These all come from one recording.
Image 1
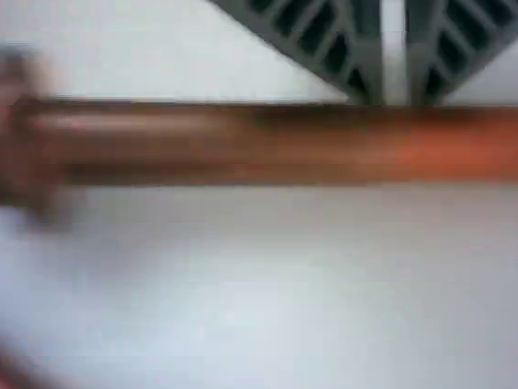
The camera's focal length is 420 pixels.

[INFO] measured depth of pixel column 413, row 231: 136 mm.
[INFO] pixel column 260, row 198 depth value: 133 mm.
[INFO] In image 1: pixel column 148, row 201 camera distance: 135 mm.
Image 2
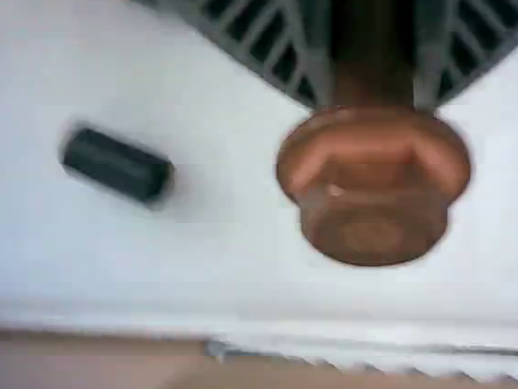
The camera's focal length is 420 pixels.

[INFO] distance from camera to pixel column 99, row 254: 274 mm.
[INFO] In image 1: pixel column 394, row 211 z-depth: 133 mm.
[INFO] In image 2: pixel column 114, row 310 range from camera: 275 mm.
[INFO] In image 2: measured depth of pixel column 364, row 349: 296 mm.
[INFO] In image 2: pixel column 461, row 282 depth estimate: 305 mm.
